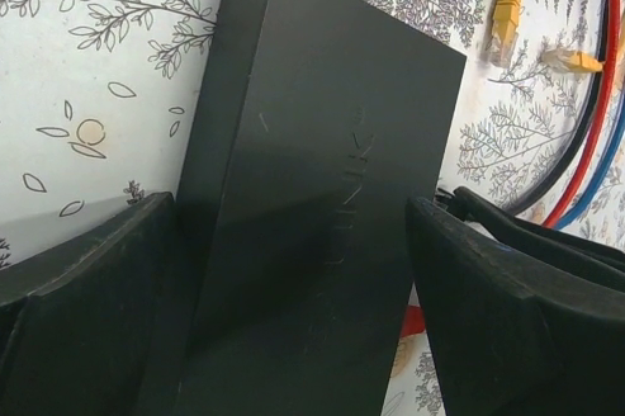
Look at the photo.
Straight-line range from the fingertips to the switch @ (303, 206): 7 millimetres.
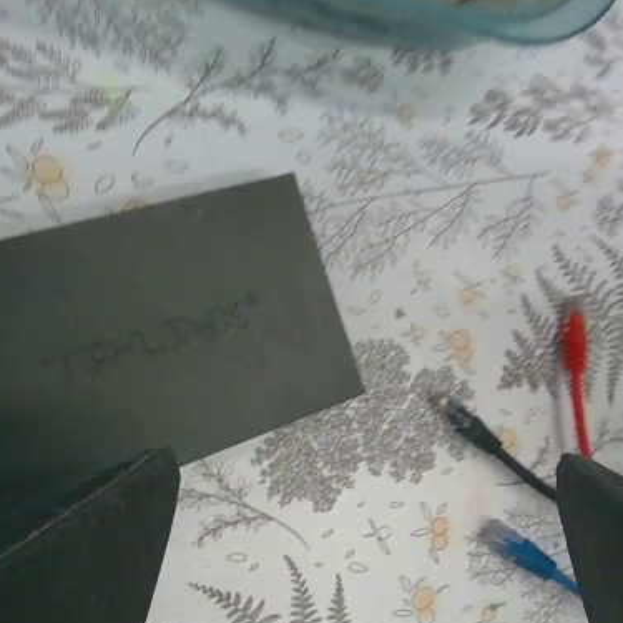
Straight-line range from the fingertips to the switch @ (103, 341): 138 millimetres.
